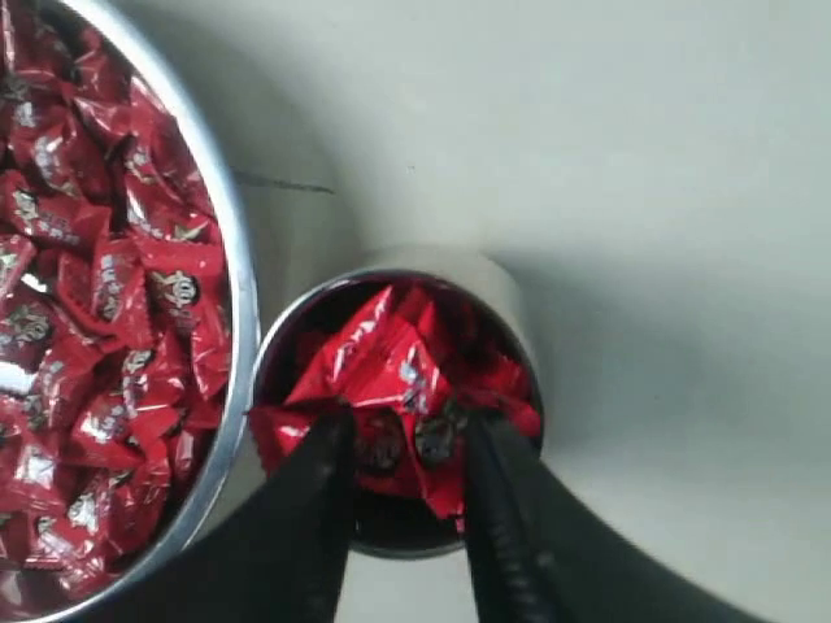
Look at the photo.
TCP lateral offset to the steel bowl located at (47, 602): Left 0.12 m
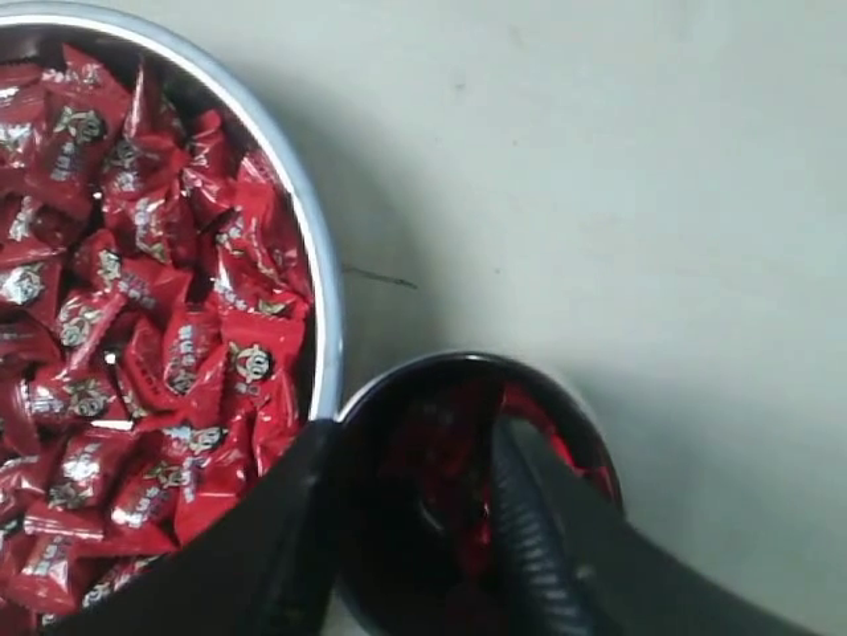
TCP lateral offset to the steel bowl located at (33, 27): Left 0.13 m
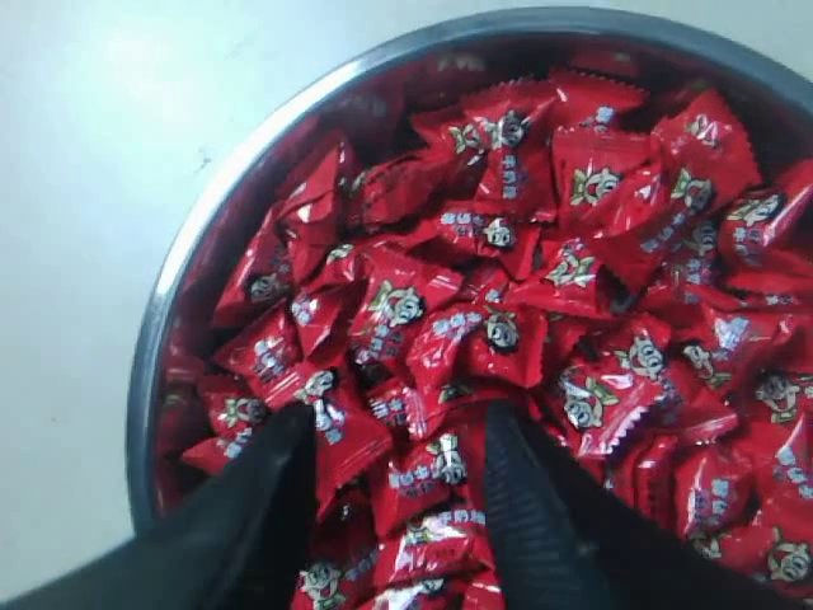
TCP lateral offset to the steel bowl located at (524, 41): Right 0.04 m
